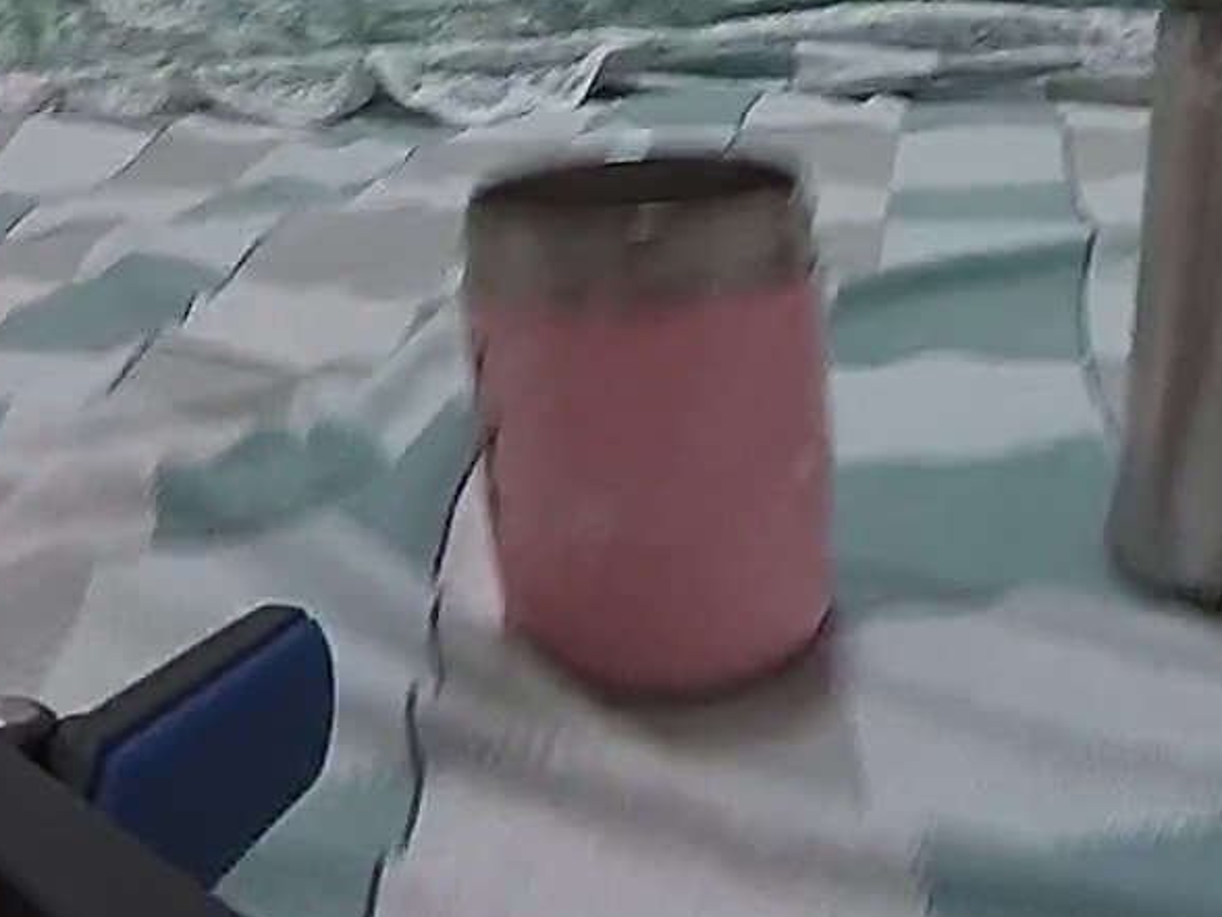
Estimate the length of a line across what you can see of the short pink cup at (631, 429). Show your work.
Real span: about 7.9 cm
Endpoints: (476, 439), (828, 417)
Apparent span = sqrt((828 - 476)^2 + (439 - 417)^2) = 353 px
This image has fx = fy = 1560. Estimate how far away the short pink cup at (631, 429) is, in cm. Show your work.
Distance from the camera = focal length * real span / apparent span = 1560 * 7.9 / 353 = 34.9 cm
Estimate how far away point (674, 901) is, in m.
0.262
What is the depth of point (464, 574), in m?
0.389
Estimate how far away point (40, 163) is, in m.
0.933
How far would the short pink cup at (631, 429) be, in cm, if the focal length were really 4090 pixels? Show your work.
Distance from the camera = focal length * real span / apparent span = 4090 * 7.9 / 353 = 91.5 cm
